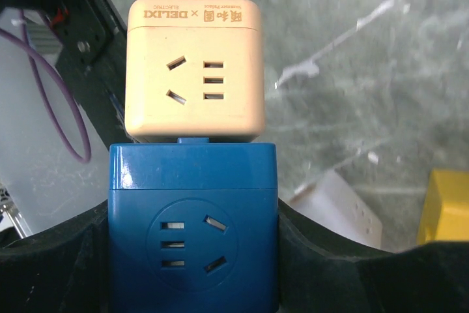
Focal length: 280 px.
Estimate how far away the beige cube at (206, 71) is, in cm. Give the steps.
Real size ≈ 5.0 cm
Endpoints: (126, 71), (263, 71)
Apparent size = 263 - 126 = 137 px
Depth = focal length × real size / apparent size = 280 × 5.0 / 137 = 10.2 cm
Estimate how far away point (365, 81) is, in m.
0.193
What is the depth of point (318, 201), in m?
0.179
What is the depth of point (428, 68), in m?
0.173
